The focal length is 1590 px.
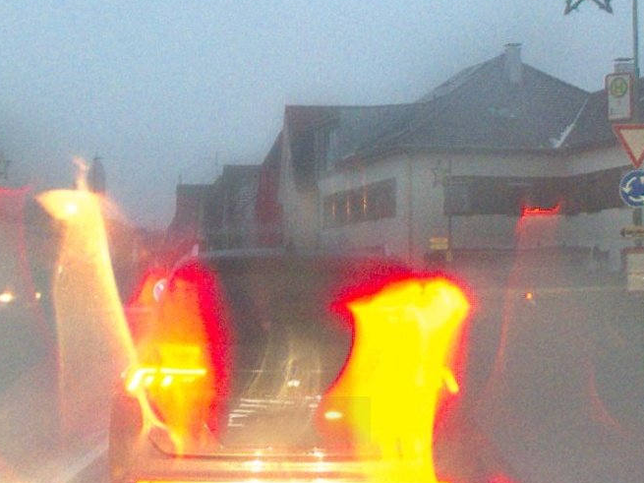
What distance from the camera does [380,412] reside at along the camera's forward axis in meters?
7.21

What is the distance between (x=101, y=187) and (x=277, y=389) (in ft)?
73.5

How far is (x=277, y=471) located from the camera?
7.17 m

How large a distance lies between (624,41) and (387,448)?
20779mm

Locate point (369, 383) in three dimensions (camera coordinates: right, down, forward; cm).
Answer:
(21, 61, 721)

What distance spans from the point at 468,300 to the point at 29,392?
13.2 m

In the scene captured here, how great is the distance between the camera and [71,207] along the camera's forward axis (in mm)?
29183

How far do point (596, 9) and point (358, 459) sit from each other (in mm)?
20866

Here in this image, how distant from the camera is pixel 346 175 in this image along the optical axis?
721cm

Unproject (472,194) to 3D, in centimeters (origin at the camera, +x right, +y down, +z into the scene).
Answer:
(691, -206, 7412)

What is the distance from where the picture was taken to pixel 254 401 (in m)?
7.22

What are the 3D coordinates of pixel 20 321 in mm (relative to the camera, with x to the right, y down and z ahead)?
(-8761, 2195, 45587)

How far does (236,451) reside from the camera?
7.16 meters

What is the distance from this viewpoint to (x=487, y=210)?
73942 millimetres

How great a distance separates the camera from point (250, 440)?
7187 mm

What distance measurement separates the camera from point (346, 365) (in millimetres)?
7192
